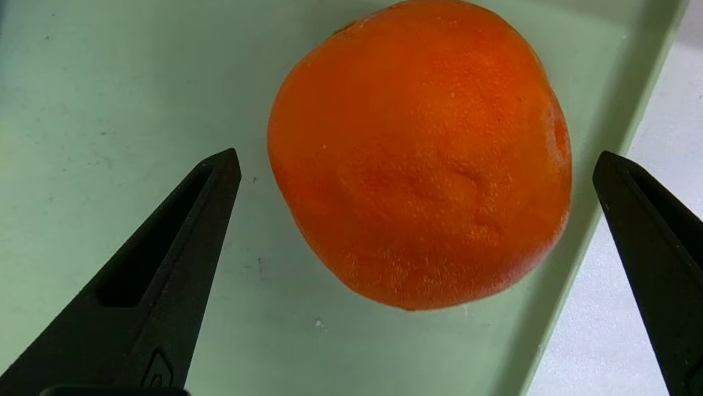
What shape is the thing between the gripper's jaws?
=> Roundish and slightly lumpy
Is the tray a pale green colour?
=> Yes, the tray is pale green.
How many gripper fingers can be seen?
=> There are two gripper fingers in view.
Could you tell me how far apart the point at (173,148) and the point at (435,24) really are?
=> 10.6 centimeters.
